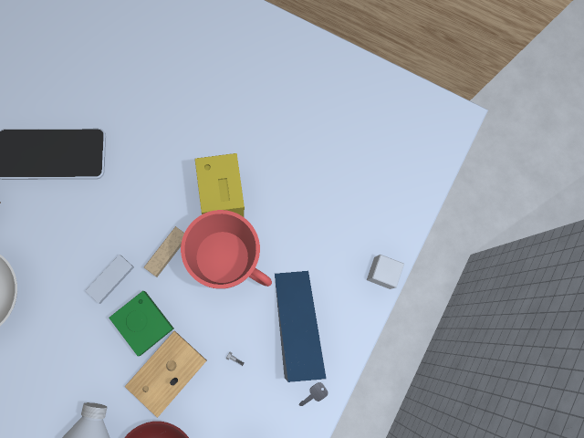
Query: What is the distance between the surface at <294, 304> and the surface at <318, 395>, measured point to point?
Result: About 12 centimetres.
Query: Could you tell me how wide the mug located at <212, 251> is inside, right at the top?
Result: About 9 centimetres.
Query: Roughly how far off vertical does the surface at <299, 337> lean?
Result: About 68°.
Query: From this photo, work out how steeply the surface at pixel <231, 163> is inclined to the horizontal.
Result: About 0°.
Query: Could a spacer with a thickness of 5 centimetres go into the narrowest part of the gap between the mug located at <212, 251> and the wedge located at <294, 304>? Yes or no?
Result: No.
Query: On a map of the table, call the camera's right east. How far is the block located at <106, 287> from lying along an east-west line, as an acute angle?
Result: About 50°.
